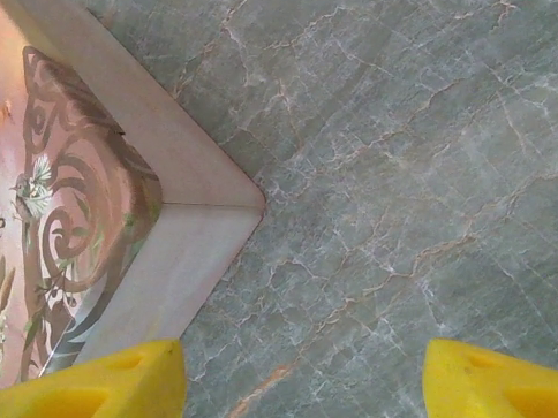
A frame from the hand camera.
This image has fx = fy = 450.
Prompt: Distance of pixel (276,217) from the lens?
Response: Somewhere near 0.232 metres.

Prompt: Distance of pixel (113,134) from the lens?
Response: Somewhere near 0.191 metres.

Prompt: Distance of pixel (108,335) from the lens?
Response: Somewhere near 0.211 metres.

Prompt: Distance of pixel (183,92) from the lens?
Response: Somewhere near 0.274 metres.

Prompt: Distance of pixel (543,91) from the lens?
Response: Somewhere near 0.162 metres.

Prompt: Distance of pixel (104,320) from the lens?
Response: Somewhere near 0.201 metres.

